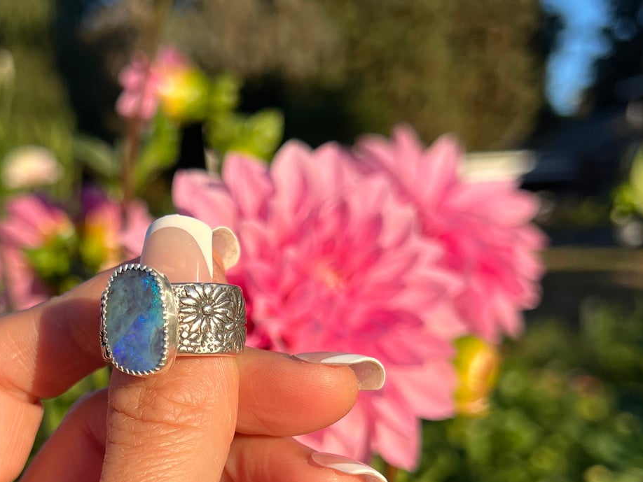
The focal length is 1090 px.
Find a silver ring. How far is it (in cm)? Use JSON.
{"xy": [167, 320], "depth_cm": 16.5}
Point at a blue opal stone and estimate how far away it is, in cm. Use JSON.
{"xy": [136, 322], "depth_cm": 16.8}
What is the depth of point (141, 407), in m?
0.166
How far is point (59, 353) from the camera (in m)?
0.207
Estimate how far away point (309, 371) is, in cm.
17.8
